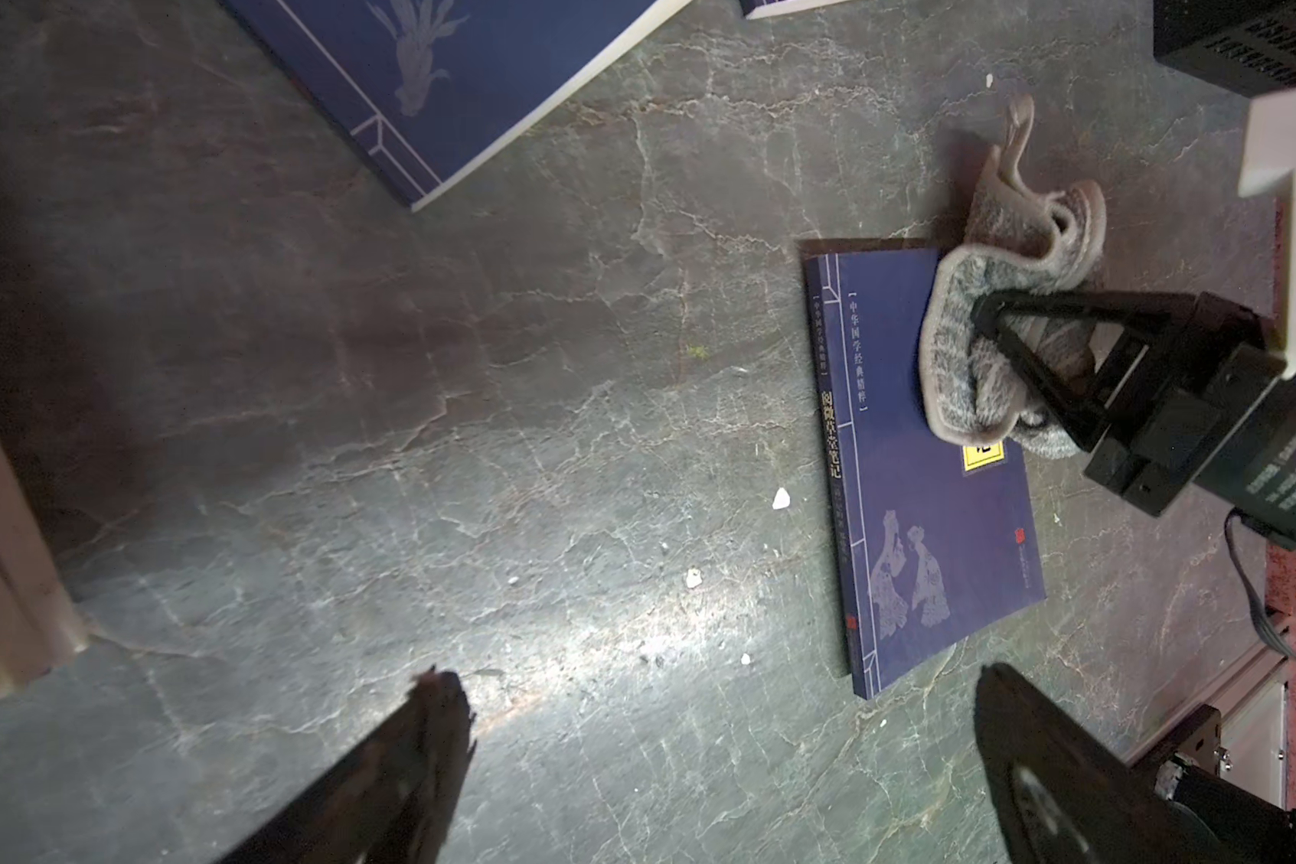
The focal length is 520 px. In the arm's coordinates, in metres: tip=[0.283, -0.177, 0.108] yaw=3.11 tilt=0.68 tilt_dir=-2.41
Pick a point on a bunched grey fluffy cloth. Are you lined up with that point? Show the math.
Bunched grey fluffy cloth: pixel (956, 366)
Going straight down, the gripper lands at: (582, 551)
Offset right in the picture ≈ 0.178 m
Offset up in the picture ≈ 0.064 m
Picture right, in the arm's axes = (cos(yaw), sin(yaw)) = (cos(3.11), sin(3.11)) = (-1.000, 0.032)
Picture up, in the arm's axes = (-sin(yaw), cos(yaw)) = (-0.032, -1.000)
Move = offset right · picture right + offset up · picture up = 0.178 · (-1.000, 0.032) + 0.064 · (-0.032, -1.000) = (-0.180, -0.058) m
New position = tip + move = (0.283, -0.177) + (-0.180, -0.058) = (0.103, -0.235) m
Distance to move = √((-0.180)² + (-0.058)²) = 0.189 m
Lined up (within 0.02 m)? 0.189 ≥ 0.02, so no
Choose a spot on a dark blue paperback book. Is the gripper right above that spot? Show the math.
Dark blue paperback book: pixel (932, 517)
Going straight down, the gripper lands at: (582, 551)
Offset right in the picture ≈ 0.168 m
Offset up in the picture ≈ -0.006 m (measured in the arm's xy plane; from this camera angle, the point appears above the landing spot)
Picture right, in the arm's axes = (cos(yaw), sin(yaw)) = (cos(3.11), sin(3.11)) = (-1.000, 0.032)
Picture up, in the arm's axes = (-sin(yaw), cos(yaw)) = (-0.032, -1.000)
Move = offset right · picture right + offset up · picture up = 0.168 · (-1.000, 0.032) + (-0.006) · (-0.032, -1.000) = (-0.168, 0.011) m
New position = tip + move = (0.283, -0.177) + (-0.168, 0.011) = (0.115, -0.166) m
Distance to move = √((-0.168)² + 0.011²) = 0.168 m
Lined up (within 0.02 m)? 0.168 ≥ 0.02, so no
